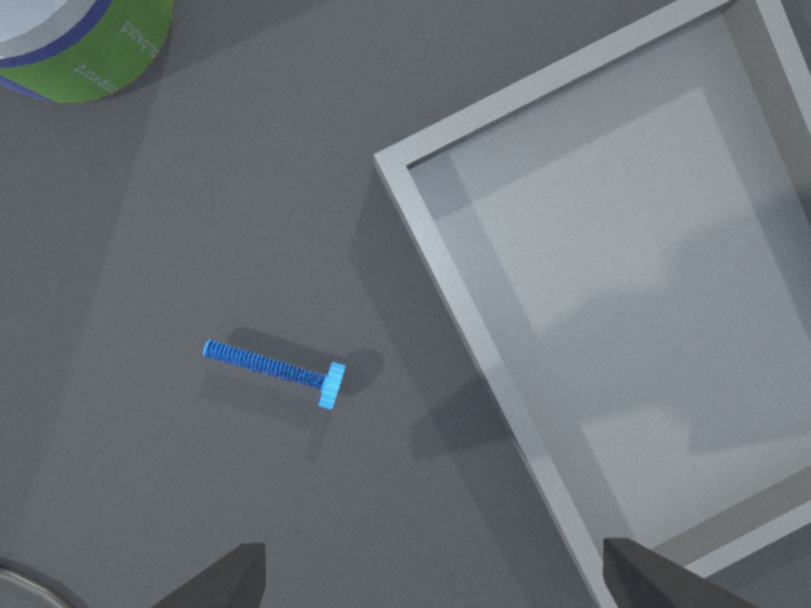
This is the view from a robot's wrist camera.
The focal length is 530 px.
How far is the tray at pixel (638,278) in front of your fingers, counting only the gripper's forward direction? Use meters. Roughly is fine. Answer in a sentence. Along where the gripper points, the separation between its tips and the tray is 0.04 m.
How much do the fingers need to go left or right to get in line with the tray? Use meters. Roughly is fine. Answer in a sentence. In the left-right direction, the tray is displaced from the claw by 0.07 m right.
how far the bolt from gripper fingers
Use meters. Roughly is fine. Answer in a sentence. The Euclidean distance from the gripper fingertips to the bolt is 0.07 m.
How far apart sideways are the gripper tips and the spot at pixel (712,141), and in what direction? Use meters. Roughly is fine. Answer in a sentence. Taken left-right from the claw, the spot at pixel (712,141) is located 0.09 m right.
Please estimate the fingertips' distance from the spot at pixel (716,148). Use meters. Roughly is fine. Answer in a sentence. From the fingertips, the distance to the spot at pixel (716,148) comes to 0.16 m.
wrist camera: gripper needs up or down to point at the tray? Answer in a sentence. To point straight at the tray, the robot's hand shifts in its camera picture up.
